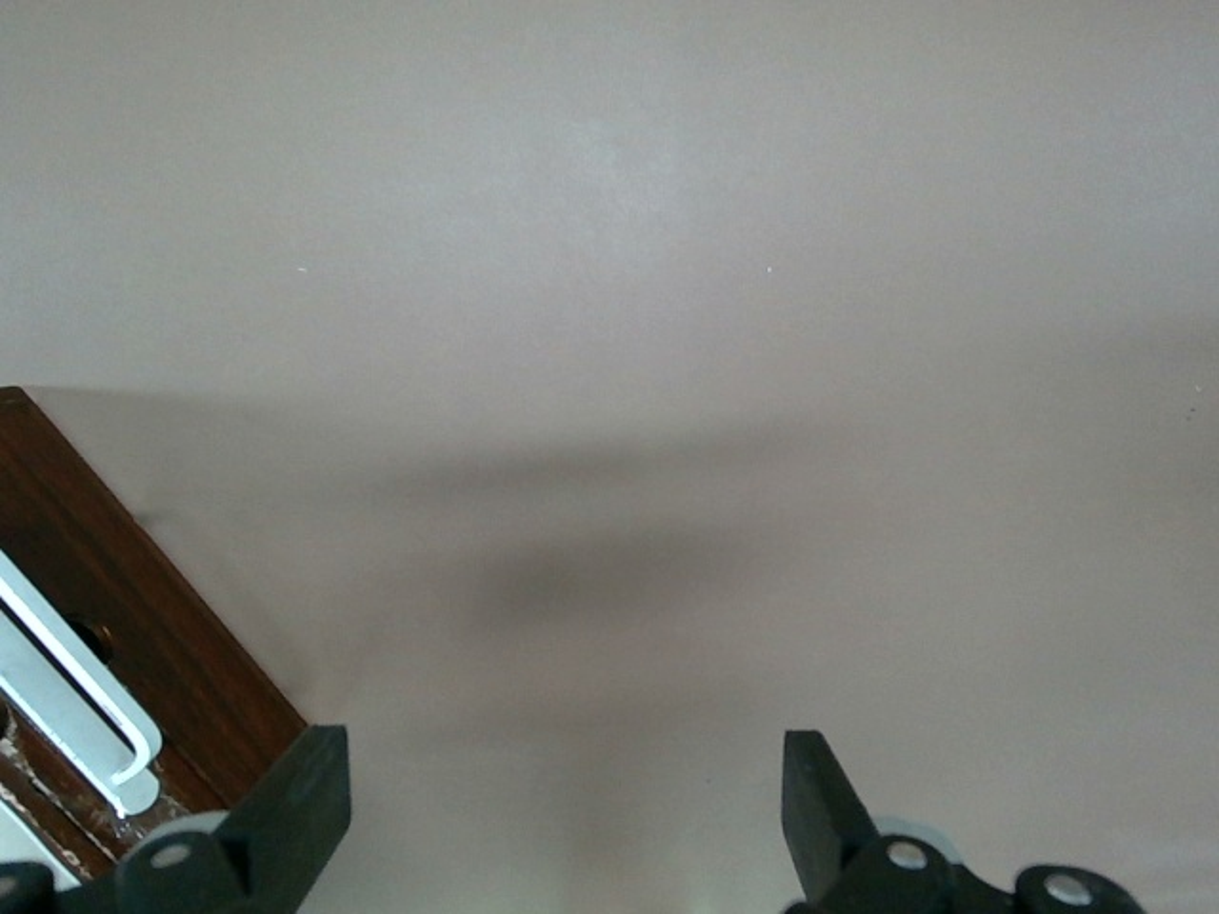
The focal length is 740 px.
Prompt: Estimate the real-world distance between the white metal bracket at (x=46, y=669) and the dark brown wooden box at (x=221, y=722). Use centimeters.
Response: 14.0

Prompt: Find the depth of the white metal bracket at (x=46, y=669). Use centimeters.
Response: 40.6

